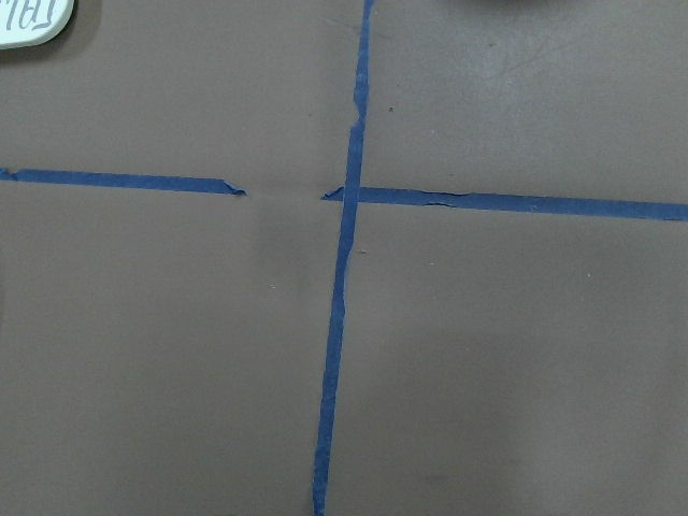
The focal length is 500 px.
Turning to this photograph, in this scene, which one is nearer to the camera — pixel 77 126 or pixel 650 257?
pixel 650 257

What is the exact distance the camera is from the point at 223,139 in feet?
1.13

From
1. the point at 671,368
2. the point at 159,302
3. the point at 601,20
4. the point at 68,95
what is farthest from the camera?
the point at 68,95

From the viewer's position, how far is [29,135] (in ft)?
1.24

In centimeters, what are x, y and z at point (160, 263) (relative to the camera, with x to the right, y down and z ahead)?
(-12.9, 0.5, 34.8)

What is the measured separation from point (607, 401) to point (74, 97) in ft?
1.37

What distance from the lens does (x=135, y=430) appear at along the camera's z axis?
343 millimetres

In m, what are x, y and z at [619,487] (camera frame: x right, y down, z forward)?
(0.157, 0.133, 0.284)

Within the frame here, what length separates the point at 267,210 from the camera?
0.34 meters

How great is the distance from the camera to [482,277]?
30.7cm

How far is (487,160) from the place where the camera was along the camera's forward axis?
0.31 m

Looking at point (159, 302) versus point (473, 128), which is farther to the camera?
point (159, 302)

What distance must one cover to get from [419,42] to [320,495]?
298 mm

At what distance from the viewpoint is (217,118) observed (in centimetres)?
34.7

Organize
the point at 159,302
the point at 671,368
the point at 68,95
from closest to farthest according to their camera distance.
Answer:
the point at 671,368 < the point at 159,302 < the point at 68,95

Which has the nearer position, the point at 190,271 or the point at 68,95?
the point at 190,271

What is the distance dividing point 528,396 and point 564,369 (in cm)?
2.7

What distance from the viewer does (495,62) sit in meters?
0.31

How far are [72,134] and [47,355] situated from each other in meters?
0.16

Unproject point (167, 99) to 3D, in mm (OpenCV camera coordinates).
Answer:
(-128, -113, 356)

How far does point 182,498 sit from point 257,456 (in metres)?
0.06

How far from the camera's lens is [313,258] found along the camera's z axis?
1.075 ft

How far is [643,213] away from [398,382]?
0.18 metres
